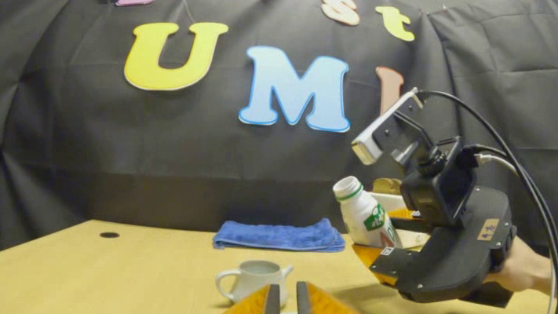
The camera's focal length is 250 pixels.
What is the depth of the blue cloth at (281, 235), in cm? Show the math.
Real size ≈ 35.5 cm
Edge pixels: (215, 235), (340, 235)
Apparent size = 340 - 215 = 125 px
Depth = focal length × real size / apparent size = 250 × 35.5 / 125 = 71.0 cm
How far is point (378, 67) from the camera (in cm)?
87.5
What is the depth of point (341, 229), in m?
0.844
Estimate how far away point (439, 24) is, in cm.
94.5
